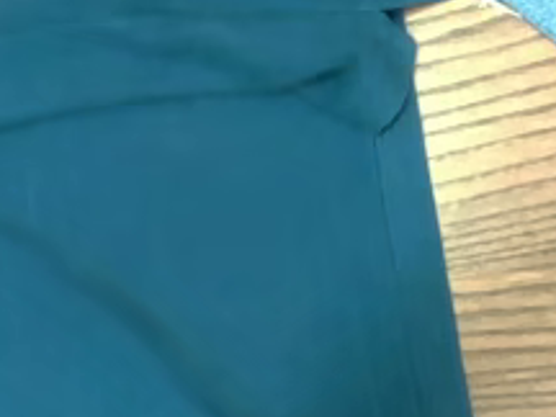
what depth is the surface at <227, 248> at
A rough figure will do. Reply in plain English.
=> 40 cm, roughly.
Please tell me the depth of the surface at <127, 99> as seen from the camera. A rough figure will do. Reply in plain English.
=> About 41 cm.
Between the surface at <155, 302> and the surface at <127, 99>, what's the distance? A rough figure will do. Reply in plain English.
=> Around 10 cm.
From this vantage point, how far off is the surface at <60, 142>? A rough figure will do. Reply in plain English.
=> 41 cm or so.
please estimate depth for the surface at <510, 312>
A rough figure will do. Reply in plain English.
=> It's 39 cm away.
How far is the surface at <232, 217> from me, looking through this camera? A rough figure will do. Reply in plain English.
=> The depth is 40 cm.
